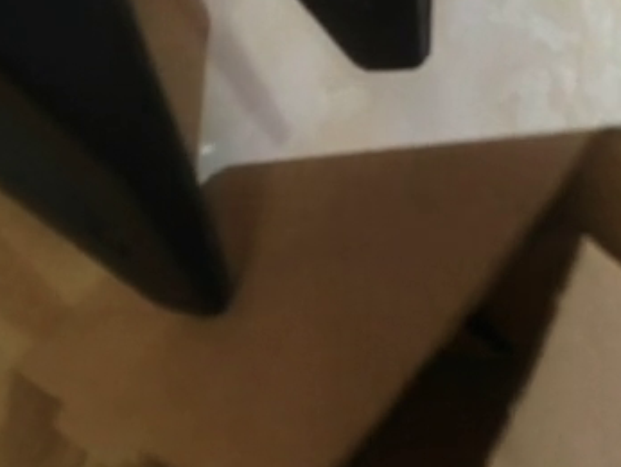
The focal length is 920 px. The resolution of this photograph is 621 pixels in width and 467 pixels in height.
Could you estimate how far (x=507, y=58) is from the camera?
232mm

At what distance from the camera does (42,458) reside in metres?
0.170

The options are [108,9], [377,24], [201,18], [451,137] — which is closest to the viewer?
[108,9]

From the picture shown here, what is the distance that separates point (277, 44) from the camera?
19.8cm

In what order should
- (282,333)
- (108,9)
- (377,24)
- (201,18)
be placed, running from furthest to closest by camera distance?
1. (201,18)
2. (377,24)
3. (282,333)
4. (108,9)

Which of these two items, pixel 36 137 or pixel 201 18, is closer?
pixel 36 137

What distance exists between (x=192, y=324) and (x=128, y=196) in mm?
35

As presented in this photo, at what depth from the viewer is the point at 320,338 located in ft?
0.364

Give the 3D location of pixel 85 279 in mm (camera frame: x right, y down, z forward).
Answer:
(-43, 9, 175)

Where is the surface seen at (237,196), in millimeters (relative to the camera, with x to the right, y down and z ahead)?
(-12, -6, 156)

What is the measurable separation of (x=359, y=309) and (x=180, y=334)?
0.118 feet

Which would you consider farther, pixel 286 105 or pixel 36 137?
pixel 286 105

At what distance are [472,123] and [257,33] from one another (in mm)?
62

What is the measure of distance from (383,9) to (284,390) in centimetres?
7.4

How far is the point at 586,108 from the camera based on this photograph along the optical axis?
0.246 m

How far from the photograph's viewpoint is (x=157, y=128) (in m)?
0.101

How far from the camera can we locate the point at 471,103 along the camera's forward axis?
0.225 metres

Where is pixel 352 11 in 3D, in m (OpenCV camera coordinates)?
(0.007, -0.039, 0.158)

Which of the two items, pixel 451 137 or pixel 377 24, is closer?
pixel 377 24

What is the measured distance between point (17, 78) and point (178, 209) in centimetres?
3.3

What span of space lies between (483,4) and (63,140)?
160 millimetres

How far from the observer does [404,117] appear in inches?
8.47

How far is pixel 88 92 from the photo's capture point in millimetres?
90
